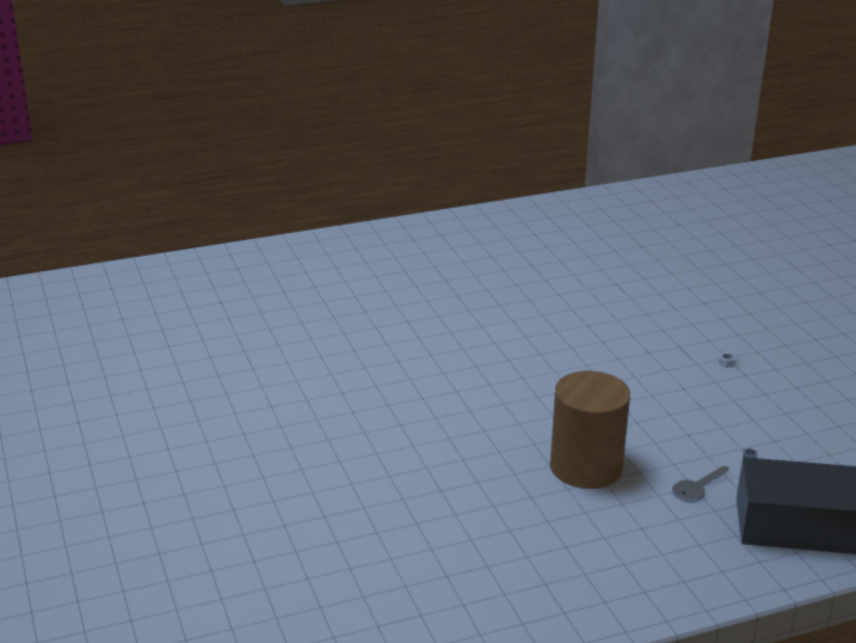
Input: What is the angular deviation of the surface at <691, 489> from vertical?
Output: 90°.
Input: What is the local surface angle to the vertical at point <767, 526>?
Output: 0°.
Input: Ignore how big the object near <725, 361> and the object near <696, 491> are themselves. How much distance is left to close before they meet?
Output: 137 millimeters.
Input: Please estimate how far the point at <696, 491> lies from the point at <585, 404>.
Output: 103 millimeters.
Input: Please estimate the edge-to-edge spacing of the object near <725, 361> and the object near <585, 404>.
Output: 157 millimeters.
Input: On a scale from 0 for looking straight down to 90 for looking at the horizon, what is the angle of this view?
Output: 59°.
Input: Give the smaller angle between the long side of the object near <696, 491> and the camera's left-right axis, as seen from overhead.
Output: 40°.
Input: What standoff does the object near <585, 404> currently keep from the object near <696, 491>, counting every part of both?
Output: 38 millimeters.
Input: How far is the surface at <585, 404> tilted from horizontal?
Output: 2°.
